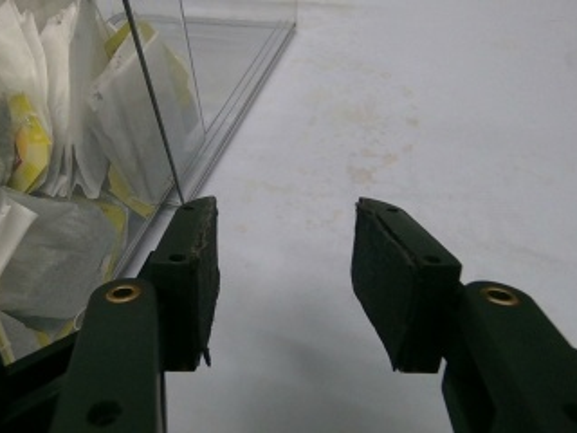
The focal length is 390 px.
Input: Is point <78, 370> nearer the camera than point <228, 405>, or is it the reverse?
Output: It looks like point <78, 370> is nearer.
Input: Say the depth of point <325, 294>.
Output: The depth is 141 millimetres.
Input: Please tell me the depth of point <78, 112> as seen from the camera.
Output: Close to 109 millimetres.
